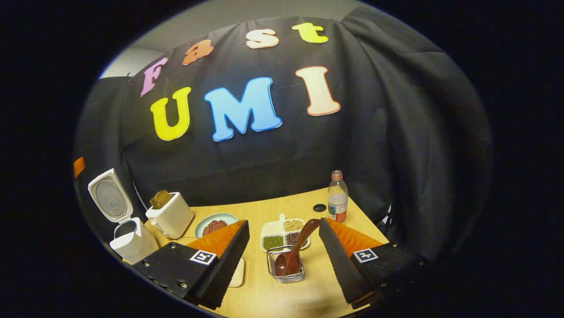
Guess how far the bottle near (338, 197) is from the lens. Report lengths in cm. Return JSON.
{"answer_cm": 36.4}
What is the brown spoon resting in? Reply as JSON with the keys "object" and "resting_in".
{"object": "brown spoon", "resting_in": "small clear container"}
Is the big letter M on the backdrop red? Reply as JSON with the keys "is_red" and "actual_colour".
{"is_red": false, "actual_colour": "blue"}
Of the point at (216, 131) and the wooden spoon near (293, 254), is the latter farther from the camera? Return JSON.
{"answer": false}
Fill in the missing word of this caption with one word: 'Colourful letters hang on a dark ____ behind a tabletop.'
Curtain
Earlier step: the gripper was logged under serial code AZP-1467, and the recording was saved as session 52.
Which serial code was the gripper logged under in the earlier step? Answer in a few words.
Serial code AZP-1467
